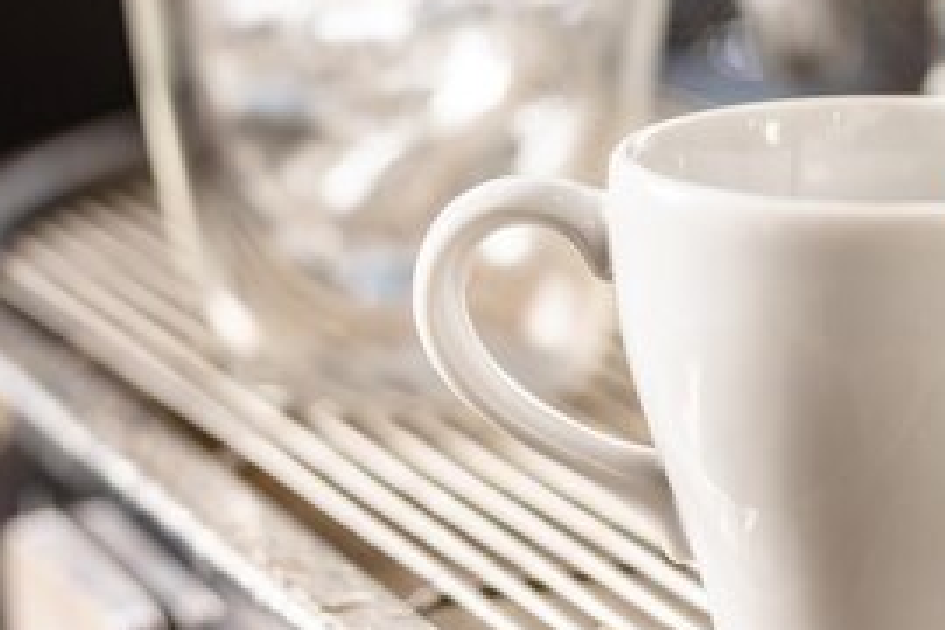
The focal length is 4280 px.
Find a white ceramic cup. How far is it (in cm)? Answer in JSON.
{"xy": [866, 386], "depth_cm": 43.8}
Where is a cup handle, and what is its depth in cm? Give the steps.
Location: (491, 372)
Edges: (460, 197), (677, 561)
Size in the image = √((677 − 460)² + (561 − 197)²) = 424 px
Actual size ≈ 4.7 cm
Distance = focal length × actual size / size in the image = 4280 × 4.7 / 424 = 47.4 cm
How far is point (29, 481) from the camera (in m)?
0.598
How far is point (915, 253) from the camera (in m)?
0.433
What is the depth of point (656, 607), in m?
0.498
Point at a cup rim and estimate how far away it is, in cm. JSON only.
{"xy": [911, 208], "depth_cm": 43.4}
